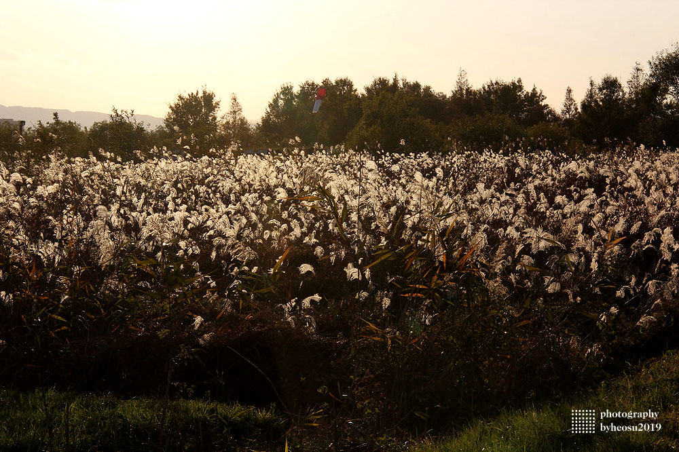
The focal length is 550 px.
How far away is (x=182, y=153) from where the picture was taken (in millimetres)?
19188

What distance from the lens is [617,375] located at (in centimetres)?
440

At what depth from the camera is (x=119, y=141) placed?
24.9 meters

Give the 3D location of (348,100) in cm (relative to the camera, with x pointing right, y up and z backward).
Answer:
(75, 1035, -4488)

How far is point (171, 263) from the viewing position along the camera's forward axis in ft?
13.9

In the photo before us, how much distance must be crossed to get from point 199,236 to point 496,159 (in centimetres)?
774

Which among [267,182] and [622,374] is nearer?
[622,374]

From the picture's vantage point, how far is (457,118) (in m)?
41.1

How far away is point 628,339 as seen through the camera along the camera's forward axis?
4.83 meters

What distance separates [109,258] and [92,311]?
2.40ft

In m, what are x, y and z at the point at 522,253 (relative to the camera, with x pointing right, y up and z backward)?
(2.17, -0.33, -6.47)

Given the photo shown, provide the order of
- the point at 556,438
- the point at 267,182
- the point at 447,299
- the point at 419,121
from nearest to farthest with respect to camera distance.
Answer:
the point at 556,438, the point at 447,299, the point at 267,182, the point at 419,121

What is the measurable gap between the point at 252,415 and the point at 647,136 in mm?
27764

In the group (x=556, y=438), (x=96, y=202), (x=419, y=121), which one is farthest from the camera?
(x=419, y=121)

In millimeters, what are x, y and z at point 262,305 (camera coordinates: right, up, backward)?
(-734, -760, -5203)

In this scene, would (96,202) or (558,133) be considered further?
(558,133)

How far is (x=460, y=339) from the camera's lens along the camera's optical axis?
4477 mm

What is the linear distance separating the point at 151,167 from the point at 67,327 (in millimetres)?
7302

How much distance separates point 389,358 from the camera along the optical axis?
4.30 metres

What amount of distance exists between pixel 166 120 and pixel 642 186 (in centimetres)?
4890

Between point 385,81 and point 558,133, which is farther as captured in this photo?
point 385,81

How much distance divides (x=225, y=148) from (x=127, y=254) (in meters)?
16.5

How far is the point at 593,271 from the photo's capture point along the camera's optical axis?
16.0ft
